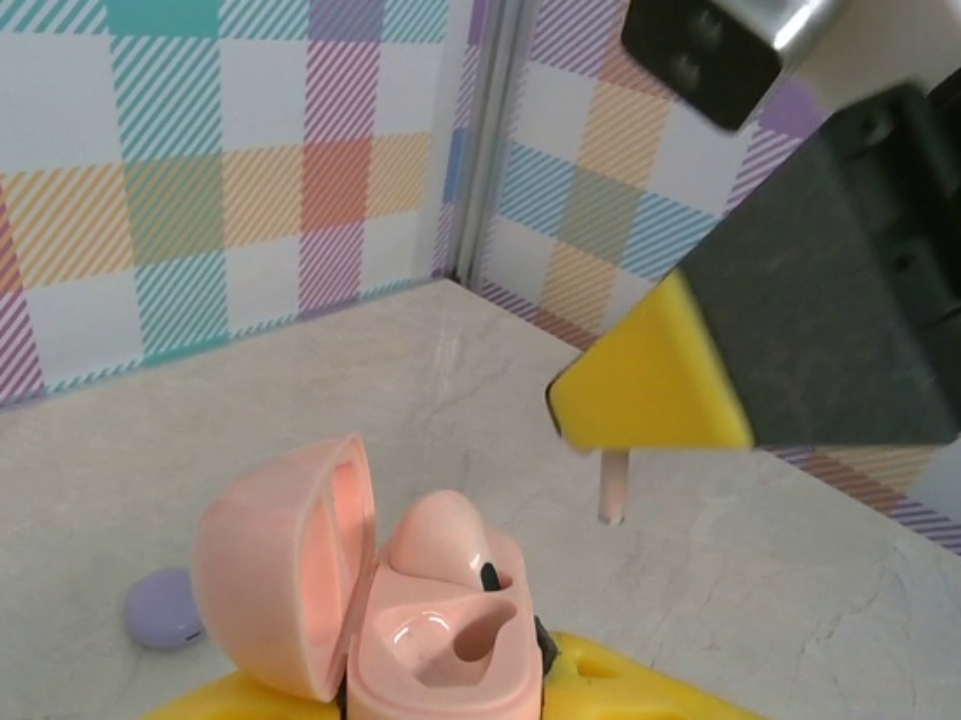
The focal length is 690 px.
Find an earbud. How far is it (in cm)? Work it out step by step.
Position in the image: (440, 543)
Edge pixels: (398, 527), (488, 545)
Size in the image = √((488 − 398)² + (545 − 527)²) = 92 px
True size ≈ 1.2 cm
Depth = focal length × true size ÷ size in the image = 690 × 1.2 ÷ 92 = 9.0 cm
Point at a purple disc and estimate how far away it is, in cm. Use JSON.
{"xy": [161, 612], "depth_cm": 37.9}
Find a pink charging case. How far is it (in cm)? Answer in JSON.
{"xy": [436, 656], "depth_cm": 7.5}
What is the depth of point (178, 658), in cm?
37.6
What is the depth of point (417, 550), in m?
0.087
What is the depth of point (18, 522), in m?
0.436
